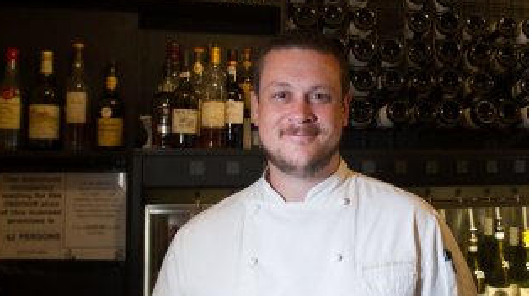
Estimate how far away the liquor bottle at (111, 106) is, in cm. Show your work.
Edge pixels: (110, 64), (110, 149)
True size ≈ 28.2 cm
Size in pixels = 149 - 64 = 85 px
Focal length ≈ 570 px
Distance = focal length * true size / size in pixels = 570 * 28.2 / 85 = 189.1 cm
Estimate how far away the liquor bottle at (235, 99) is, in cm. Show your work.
Edge pixels: (233, 52), (232, 147)
True size ≈ 32.3 cm
Size in pixels = sqrt((233 - 232)^2 + (147 - 52)^2) = 95 px
Distance = focal length * true size / size in pixels = 570 * 32.3 / 95 = 193.8 cm
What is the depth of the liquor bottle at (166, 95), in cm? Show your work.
Edge pixels: (173, 42), (156, 148)
True size ≈ 36.4 cm
Size in pixels = sqrt((173 - 156)^2 + (148 - 42)^2) = 107 px
Distance = focal length * true size / size in pixels = 570 * 36.4 / 107 = 193.9 cm
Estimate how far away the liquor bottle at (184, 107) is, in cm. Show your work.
Edge pixels: (184, 68), (184, 147)
True size ≈ 25.9 cm
Size in pixels = 147 - 68 = 79 px
Distance = focal length * true size / size in pixels = 570 * 25.9 / 79 = 186.9 cm
